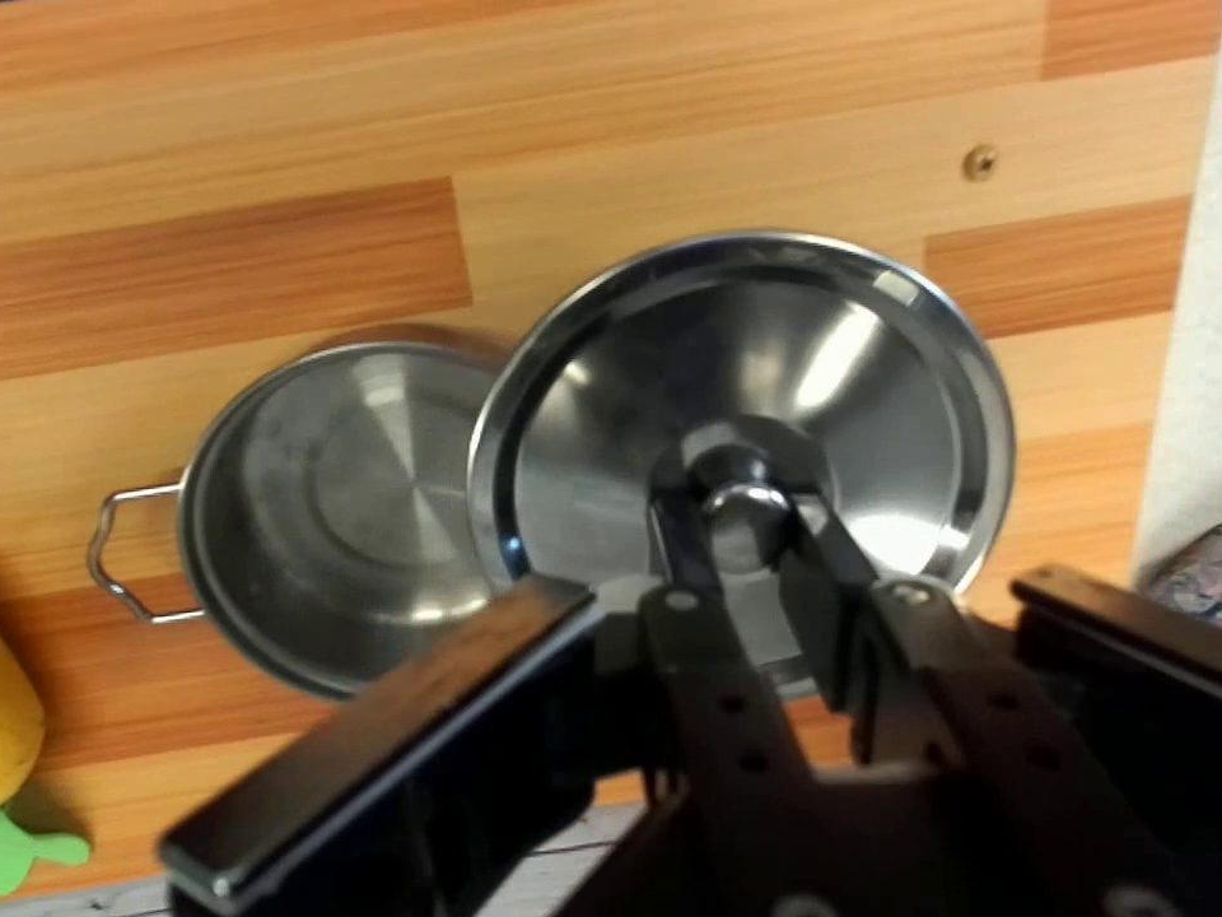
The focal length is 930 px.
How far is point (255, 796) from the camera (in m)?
0.088
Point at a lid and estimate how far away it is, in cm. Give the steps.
Location: (755, 329)
Opposite edges: (483, 409), (1008, 410)
Size in pixels = sqrt((1008 - 483)^2 + (410 - 409)^2) = 525 px
Physical size: about 9.9 cm
Distance = focal length * physical size / size in pixels = 930 * 9.9 / 525 = 17.5 cm
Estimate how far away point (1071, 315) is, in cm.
23.0
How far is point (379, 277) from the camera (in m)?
0.215
